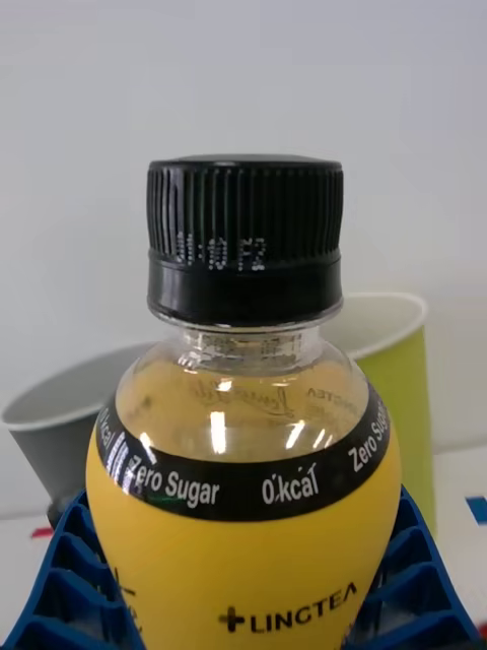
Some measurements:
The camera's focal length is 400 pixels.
**Question:** which one closer to camera, pixel (195,87) or pixel (456,483)?
**Answer:** Pixel (195,87)

**Question:** For this image, determine the depth of pixel (18,44). I need it in millimeters.
**Answer:** 400 millimetres

**Question:** Depth estimate for pixel (128,157), please. I need it in millimeters.
**Answer:** 424 millimetres

**Question:** Please give distance of pixel (18,44) from pixel (195,87). I need it in millimeters.
**Answer:** 184 millimetres

**Question:** For the log: distance between pixel (128,157) and pixel (456,483)? I need it in millimeters.
**Answer:** 521 millimetres

**Question:** How far back from the lens is pixel (22,172)? I need it in millimeters.
**Answer:** 439 millimetres

